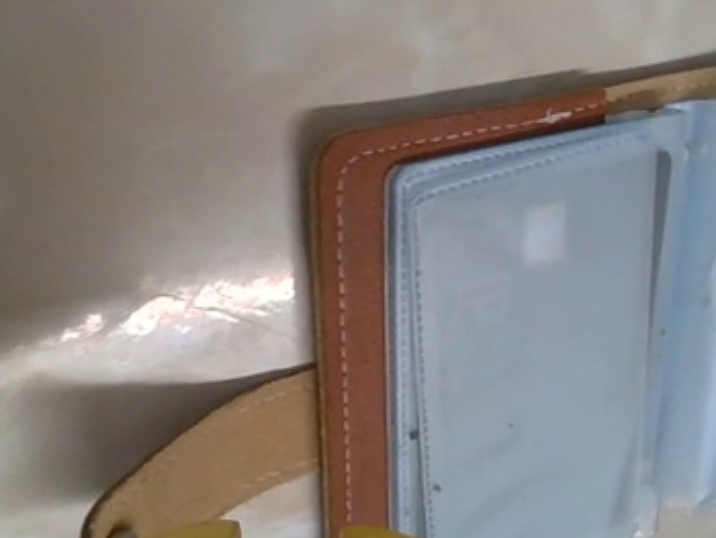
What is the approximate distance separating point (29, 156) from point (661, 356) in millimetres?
128

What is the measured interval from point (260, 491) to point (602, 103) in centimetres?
9.1

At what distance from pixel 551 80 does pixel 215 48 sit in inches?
2.47

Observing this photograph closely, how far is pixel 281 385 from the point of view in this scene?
0.136 metres

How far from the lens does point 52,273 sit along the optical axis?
4.37 inches

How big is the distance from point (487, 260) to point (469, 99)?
27 mm

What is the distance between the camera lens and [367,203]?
0.127m

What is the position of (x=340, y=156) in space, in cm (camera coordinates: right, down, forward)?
(-0.3, -1.7, 12.2)

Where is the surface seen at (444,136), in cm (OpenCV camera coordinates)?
(1.4, -2.1, 13.1)

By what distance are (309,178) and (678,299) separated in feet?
0.279

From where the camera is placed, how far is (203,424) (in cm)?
13.0

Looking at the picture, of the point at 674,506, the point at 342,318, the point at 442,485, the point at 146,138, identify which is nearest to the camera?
the point at 146,138

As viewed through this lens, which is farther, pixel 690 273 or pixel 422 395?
pixel 690 273

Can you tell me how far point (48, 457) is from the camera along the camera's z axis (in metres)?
0.120

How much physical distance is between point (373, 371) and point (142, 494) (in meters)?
0.044

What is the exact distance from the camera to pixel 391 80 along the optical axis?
12.8cm

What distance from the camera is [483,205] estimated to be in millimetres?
136

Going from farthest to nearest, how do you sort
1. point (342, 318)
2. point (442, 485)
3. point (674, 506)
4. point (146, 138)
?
point (674, 506), point (442, 485), point (342, 318), point (146, 138)

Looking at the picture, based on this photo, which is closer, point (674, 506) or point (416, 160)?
point (416, 160)

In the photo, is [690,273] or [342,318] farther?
[690,273]

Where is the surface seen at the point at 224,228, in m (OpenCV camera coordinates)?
(-0.021, -0.006, 0.122)

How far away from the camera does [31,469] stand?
0.393 ft

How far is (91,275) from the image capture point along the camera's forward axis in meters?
0.114
